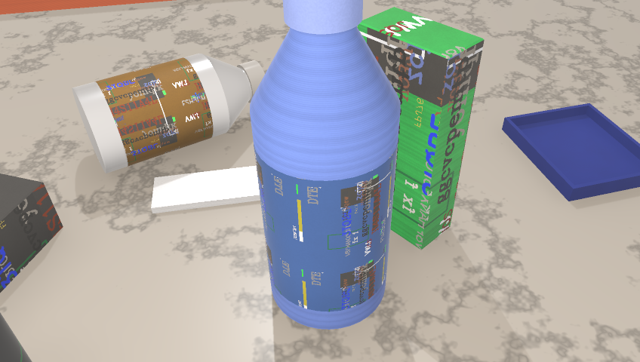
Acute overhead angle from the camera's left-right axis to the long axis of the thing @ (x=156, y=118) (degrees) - 32 deg
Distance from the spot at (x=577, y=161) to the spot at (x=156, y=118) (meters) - 0.29 m
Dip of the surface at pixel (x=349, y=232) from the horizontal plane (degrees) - 90 deg
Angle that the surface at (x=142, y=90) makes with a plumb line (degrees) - 62 deg
